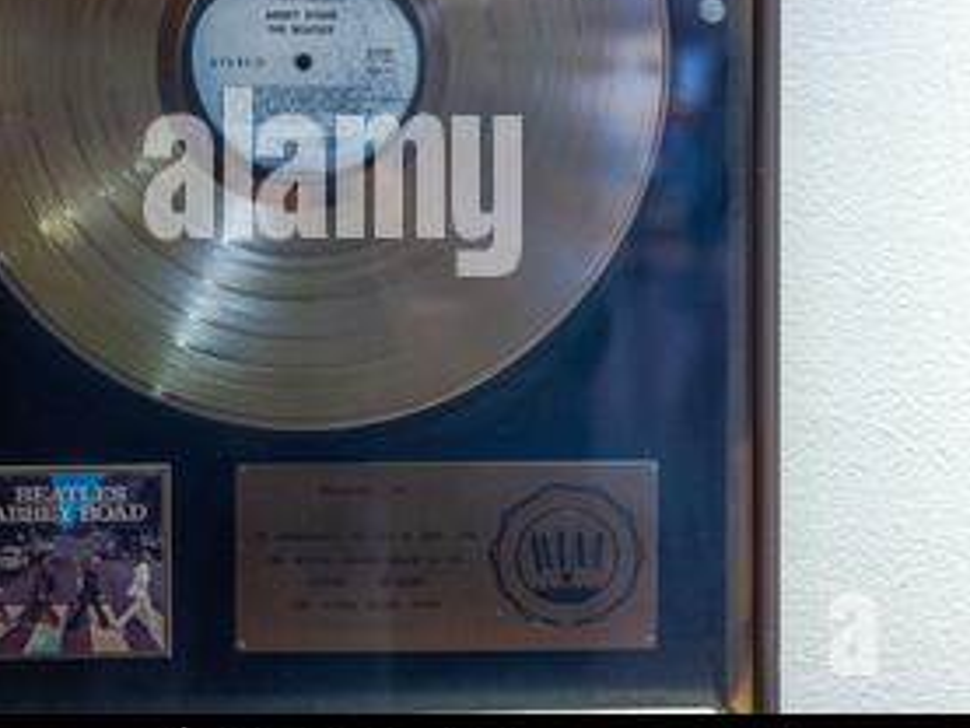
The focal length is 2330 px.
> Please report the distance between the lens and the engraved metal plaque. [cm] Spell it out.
Ninety-six centimetres
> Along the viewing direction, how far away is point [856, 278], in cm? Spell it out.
Ninety-eight centimetres
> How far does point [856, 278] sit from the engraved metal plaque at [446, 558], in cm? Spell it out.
Twenty-one centimetres
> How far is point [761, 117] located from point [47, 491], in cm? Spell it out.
Thirty-three centimetres
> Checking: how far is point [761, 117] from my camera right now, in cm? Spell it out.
Ninety-five centimetres
